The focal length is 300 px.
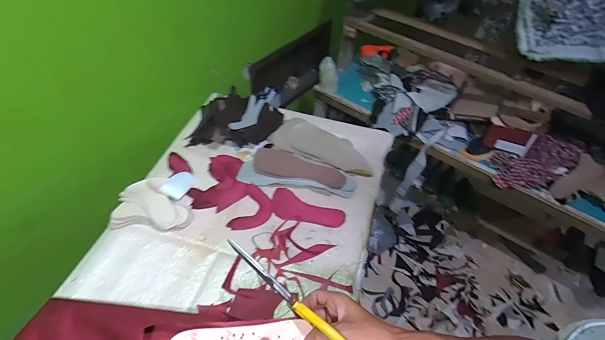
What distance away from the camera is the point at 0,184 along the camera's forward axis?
1267mm

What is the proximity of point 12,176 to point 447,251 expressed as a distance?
2.041 meters

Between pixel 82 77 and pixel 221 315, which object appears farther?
pixel 82 77

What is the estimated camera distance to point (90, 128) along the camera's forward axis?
1.480 m

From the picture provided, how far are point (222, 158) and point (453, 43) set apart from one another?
94.3cm

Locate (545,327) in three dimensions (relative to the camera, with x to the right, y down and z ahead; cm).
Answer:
(103.8, 67.2, 129.9)

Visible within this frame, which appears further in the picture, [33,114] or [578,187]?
[33,114]

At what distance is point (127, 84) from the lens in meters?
1.499

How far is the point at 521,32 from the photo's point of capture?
813mm

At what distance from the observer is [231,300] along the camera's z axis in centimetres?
62.8

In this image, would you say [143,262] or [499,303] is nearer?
[143,262]

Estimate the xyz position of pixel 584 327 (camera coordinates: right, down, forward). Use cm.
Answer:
(29.8, 16.7, 32.1)

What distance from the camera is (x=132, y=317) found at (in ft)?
1.871

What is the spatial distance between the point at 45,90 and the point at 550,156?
2.010m

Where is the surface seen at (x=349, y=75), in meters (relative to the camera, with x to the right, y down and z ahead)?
(0.222, -0.450, 1.447)

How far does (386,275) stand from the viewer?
4.740 feet

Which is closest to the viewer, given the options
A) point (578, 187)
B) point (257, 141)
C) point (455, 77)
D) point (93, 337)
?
point (93, 337)

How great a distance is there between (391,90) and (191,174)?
813mm

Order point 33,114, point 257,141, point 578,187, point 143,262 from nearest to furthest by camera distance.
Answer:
point 143,262 < point 257,141 < point 578,187 < point 33,114

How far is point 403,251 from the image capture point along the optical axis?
153.0 centimetres

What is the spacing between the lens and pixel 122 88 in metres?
1.488

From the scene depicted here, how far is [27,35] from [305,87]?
1320 millimetres

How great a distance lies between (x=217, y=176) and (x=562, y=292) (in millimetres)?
1637
